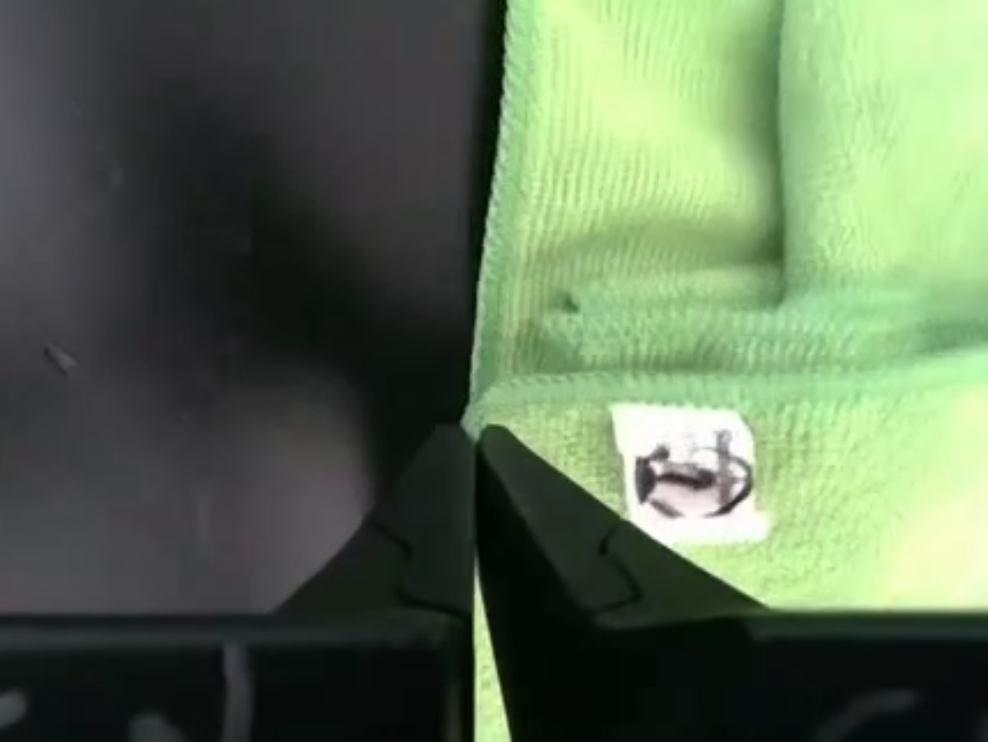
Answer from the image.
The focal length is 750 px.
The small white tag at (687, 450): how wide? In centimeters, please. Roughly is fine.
~2 centimeters

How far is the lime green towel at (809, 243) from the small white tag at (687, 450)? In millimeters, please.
~41 millimeters

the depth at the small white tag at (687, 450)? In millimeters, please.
~122 millimeters

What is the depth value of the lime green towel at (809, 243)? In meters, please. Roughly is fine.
~0.12 meters

